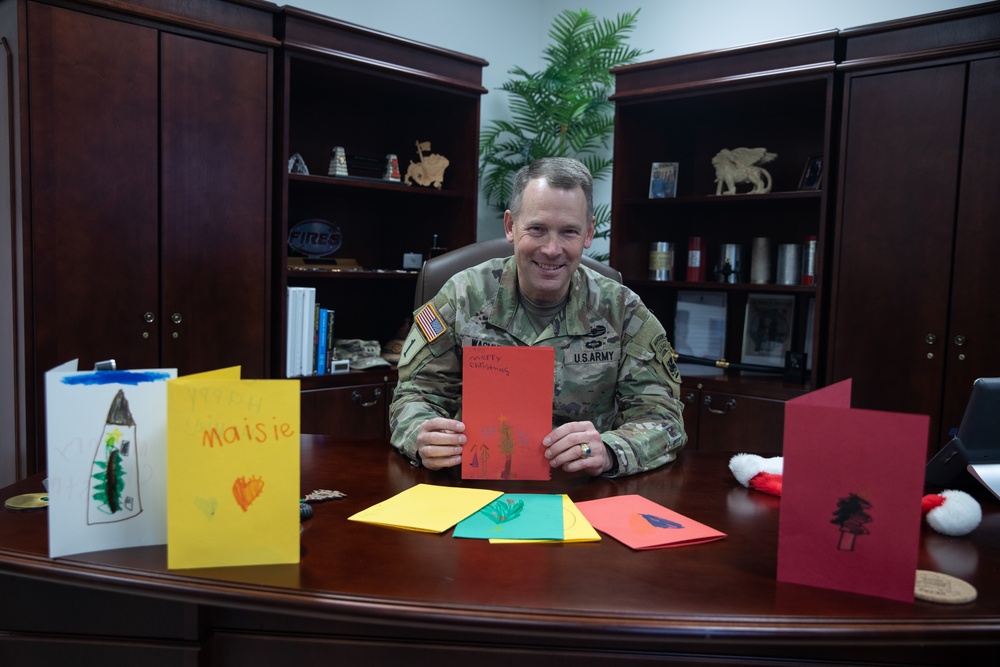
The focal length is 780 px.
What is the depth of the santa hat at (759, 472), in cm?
135.0
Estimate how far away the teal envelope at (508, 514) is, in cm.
113.3
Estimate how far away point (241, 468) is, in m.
0.928
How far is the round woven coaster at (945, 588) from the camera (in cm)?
91.2
